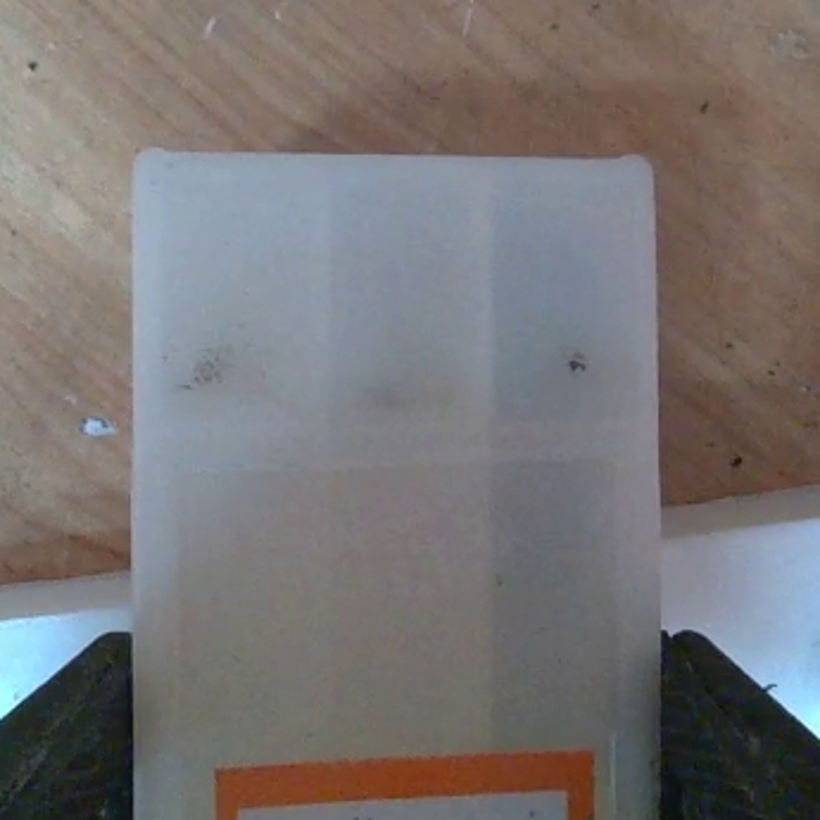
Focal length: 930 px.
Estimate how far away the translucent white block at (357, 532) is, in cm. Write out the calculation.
Physical size ≈ 4.6 cm
Edges: (134, 532), (659, 532)
Size in the image = 659 − 134 = 525 px
Distance from the camera = focal length × physical size ÷ size in the image = 930 × 4.6 ÷ 525 = 8.1 cm
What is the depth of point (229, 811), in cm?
7.8
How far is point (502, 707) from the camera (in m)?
0.081
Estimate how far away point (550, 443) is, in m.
0.083
